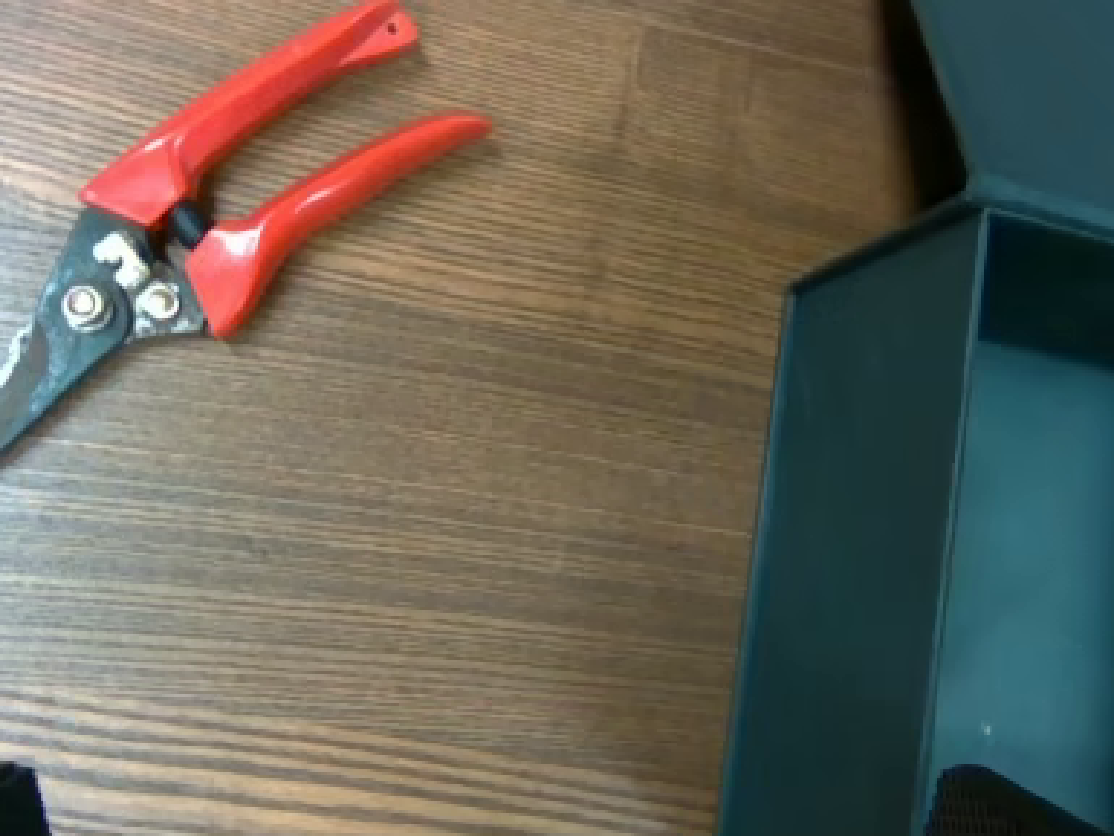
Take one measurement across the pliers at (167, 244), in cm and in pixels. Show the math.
Real span ≈ 5.1 cm
Edges: (106, 167), (235, 331)
Span in pixels = √((235 - 106)² + (331 - 167)²) = 209 px
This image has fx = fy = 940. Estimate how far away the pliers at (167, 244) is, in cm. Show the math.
Depth = focal length · real span / span in pixels = 940 · 5.1 / 209 = 22.9 cm
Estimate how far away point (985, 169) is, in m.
0.213
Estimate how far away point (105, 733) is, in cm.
24.2
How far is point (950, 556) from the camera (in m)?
0.206
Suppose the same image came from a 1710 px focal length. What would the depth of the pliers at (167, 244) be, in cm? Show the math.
Depth = focal length · real span / span in pixels = 1710 · 5.1 / 209 = 41.7 cm
